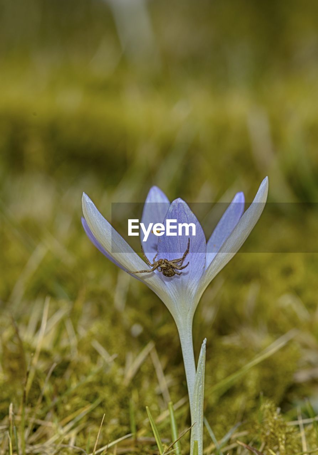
Query: Can you tell if the pale white petal @ (235, 237) is more than 30 cm away from the camera?
Result: nope
Query: Checking: how far is the spider @ (166, 264) from my camera right now, in cm?
Result: 15.3 cm, roughly.
Query: What is the Euclidean distance between the spider @ (166, 264) and the flower stem @ (188, 362), in cm?
Result: That's roughly 2.3 cm.
Query: How far is the flower stem from where the picture was taken, in cm?
Result: 15.6 cm or so.
Query: the depth at the crocus flower, in cm?
Result: Maybe 15.4 cm.
Query: How far apart, point to point, are the spot at pixel (77, 363) and the crocus flower @ (175, 247), in cm?
Result: Roughly 7.4 cm.
Query: Work out how far the spot at pixel (77, 363) is from the camera's viewpoint. Give it in cm.
Result: 21.0 cm, roughly.
